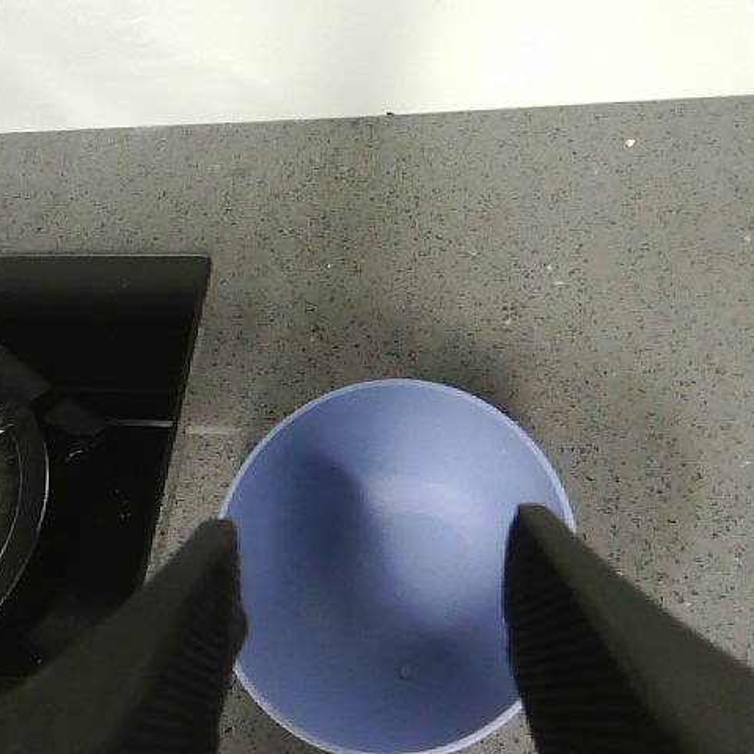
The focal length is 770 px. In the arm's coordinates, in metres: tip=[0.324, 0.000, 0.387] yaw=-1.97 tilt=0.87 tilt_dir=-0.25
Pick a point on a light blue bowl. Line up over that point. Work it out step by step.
Light blue bowl: at (374, 503)
Going straight down, the gripper lands at: (481, 694)
Offset right in the picture: about -0.046 m
Offset up in the picture: about 0.091 m
Picture right, in the arm's axes = (cos(yaw), sin(yaw)) = (cos(-1.97), sin(-1.97)) = (-0.389, -0.921)
Picture up, in the arm's axes = (-sin(yaw), cos(yaw)) = (0.921, -0.389)
Move = offset right * picture right + offset up * picture up = -0.046 * (-0.389, -0.921) + 0.091 * (0.921, -0.389) = (0.102, 0.007) m
Target = tip + move = (0.324, 0.000) + (0.102, 0.007) = (0.426, 0.007) m
Distance to move = sqrt(0.102^2 + 0.007^2) = 0.102 m
Lined up before moving (within 0.02 m)? 0.102 >= 0.02, so no
